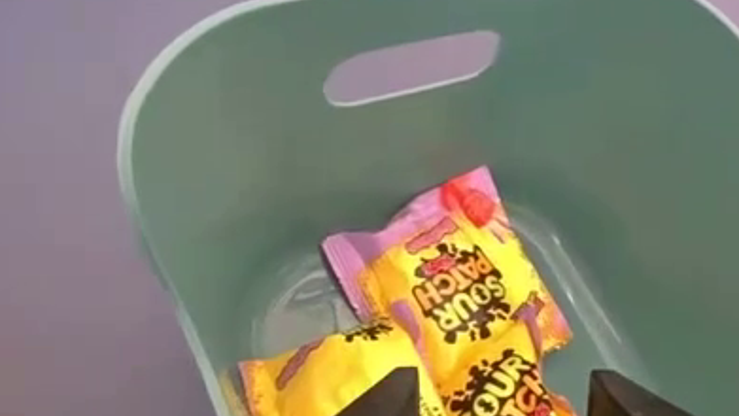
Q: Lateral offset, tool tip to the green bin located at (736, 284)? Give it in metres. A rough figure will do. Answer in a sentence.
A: For the fingers to line up with the green bin located at (736, 284), the hand should shift 0.09 m right.
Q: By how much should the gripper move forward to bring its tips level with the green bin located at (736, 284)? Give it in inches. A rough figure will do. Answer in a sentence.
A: To be level with the green bin located at (736, 284), the gripper must still advance 4 in.
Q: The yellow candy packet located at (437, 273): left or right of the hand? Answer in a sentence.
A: In this image, the yellow candy packet located at (437, 273) sits on the gripper's left.
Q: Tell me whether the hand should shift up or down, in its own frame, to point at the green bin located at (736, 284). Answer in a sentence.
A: In the gripper frame, pointing straight at the green bin located at (736, 284) requires the gripper to move down.
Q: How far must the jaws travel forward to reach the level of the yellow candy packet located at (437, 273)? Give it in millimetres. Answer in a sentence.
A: The fingertips would draw level with the yellow candy packet located at (437, 273) after a forward move of 131 mm.
